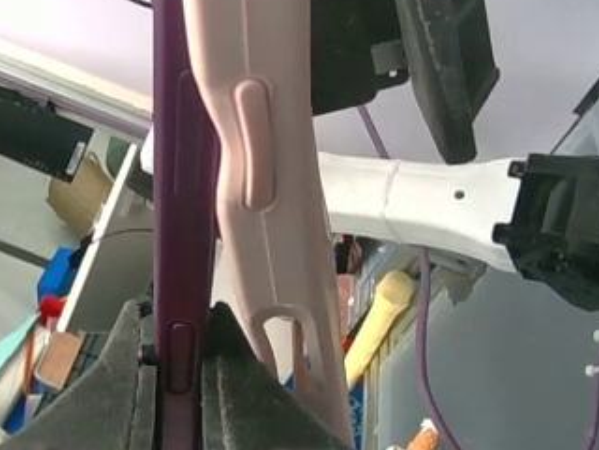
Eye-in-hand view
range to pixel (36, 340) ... 253cm.
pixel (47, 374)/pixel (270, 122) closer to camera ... Pixel (270, 122).
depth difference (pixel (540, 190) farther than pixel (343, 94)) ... 26cm.
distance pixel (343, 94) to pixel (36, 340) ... 253cm.
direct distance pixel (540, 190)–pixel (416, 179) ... 8cm.
